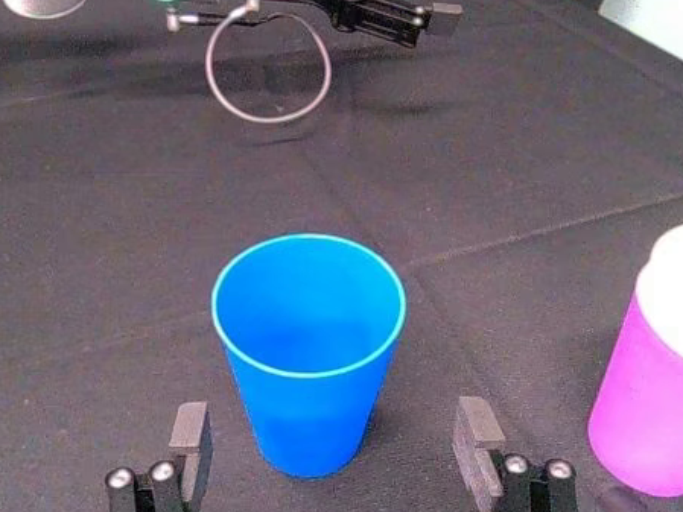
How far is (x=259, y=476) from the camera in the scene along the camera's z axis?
0.235m

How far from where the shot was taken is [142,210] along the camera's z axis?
13.97 inches

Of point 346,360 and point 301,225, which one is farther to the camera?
point 301,225

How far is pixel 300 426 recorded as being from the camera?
19.9 cm

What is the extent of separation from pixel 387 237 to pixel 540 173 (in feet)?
0.407

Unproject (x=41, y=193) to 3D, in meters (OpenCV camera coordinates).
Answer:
(-0.189, -0.039, 0.363)

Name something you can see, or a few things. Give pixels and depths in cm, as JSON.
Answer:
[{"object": "blue cup", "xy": [308, 353], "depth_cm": 25.3}]

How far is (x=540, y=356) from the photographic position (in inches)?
11.38

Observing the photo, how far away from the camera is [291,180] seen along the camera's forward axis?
0.384 meters

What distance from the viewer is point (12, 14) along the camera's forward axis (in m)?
0.568

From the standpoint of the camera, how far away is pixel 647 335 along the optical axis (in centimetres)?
19.8

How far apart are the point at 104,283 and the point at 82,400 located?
0.073m

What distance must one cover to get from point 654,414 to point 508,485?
8.4 cm

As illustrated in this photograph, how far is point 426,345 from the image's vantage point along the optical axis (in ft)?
0.951

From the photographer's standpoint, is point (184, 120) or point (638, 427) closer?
point (638, 427)

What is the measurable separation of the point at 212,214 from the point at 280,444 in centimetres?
17.6

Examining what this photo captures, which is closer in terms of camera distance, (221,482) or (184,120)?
(221,482)

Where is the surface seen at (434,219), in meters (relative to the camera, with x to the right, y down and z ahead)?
(0.054, -0.022, 0.361)
